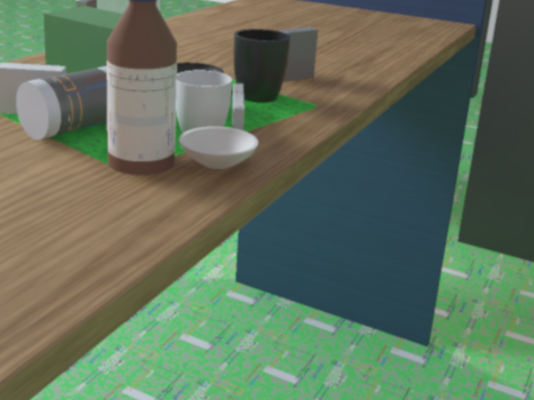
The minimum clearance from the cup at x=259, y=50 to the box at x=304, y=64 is 5.1 cm.
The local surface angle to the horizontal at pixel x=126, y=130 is 90°.
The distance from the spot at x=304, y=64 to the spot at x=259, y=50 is 16.3 cm.
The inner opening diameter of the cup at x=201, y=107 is 6.1 cm.
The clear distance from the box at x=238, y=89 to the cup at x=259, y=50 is 0.9 cm.
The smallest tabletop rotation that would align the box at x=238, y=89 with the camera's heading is 4°.
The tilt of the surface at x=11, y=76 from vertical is 0°.
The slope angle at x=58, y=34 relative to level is 90°.
